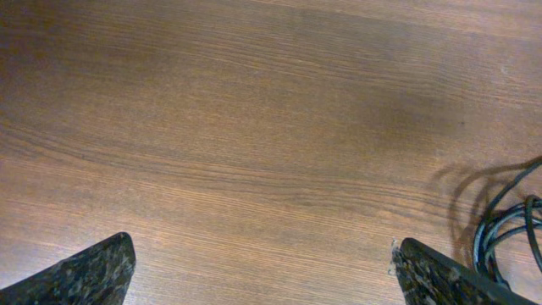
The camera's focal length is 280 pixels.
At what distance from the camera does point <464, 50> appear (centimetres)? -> 38.3
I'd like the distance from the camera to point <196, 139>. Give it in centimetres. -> 36.0
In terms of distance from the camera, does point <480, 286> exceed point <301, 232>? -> No
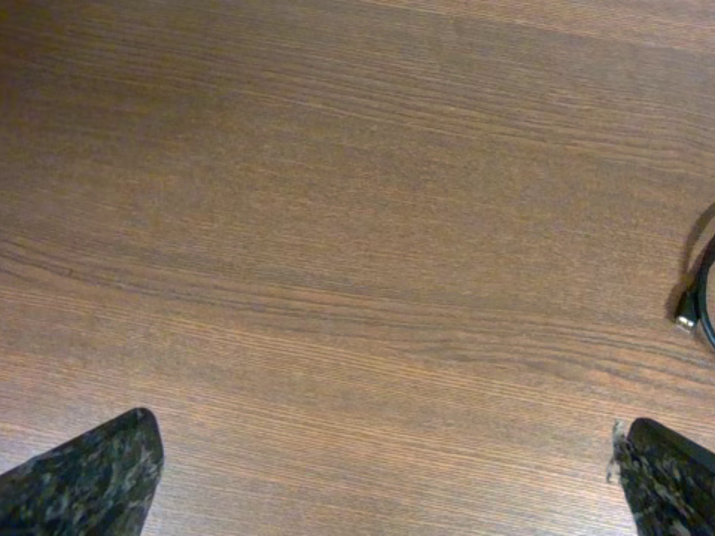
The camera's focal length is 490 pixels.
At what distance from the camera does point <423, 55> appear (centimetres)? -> 39.1
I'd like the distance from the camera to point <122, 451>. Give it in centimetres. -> 8.4
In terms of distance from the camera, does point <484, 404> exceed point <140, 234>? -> No
